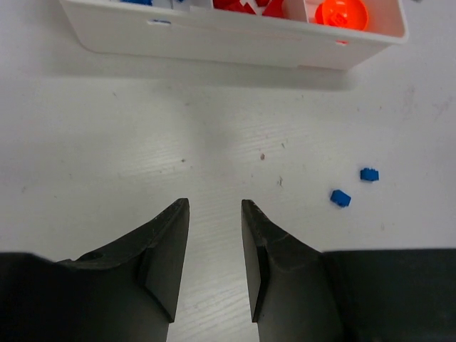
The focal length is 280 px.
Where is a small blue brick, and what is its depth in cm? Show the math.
Position in the image: (339, 197)
Opposite edges: (332, 193), (348, 203)
Apparent span = sqrt((348 - 332)^2 + (203 - 193)^2) = 19 px
Actual span ≈ 1.8 cm
Distance = focal length * actual span / apparent span = 280 * 1.8 / 19 = 26.5 cm
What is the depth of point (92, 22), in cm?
18.1
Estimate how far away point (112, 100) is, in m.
0.21
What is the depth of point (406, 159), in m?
0.30
